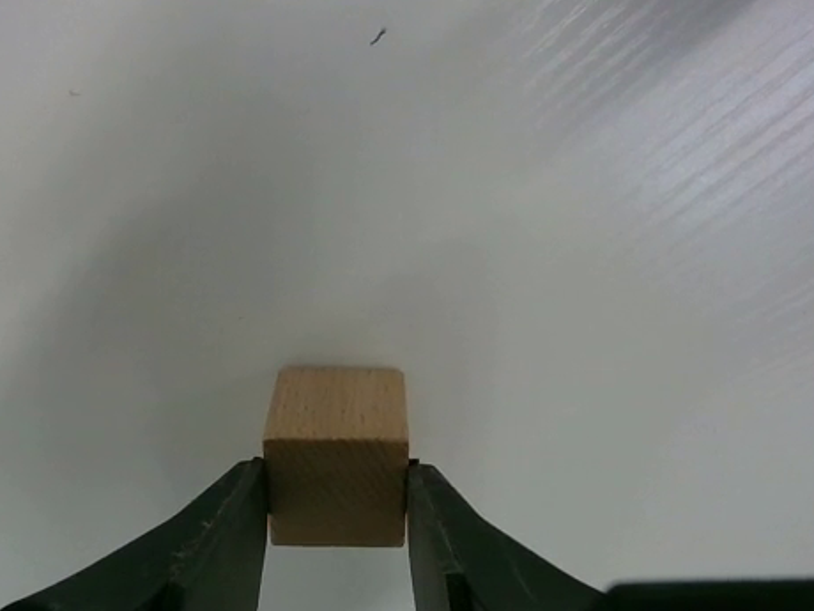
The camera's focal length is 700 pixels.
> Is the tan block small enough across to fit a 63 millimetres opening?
yes
